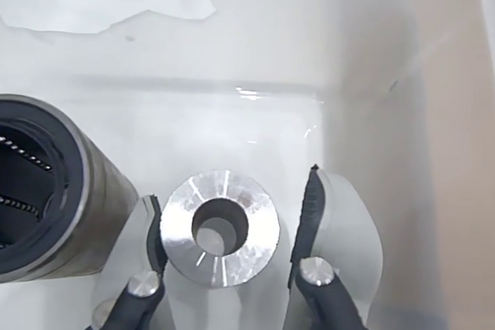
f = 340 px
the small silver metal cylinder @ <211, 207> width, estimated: 3.7 cm
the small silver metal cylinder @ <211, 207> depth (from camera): 11.2 cm
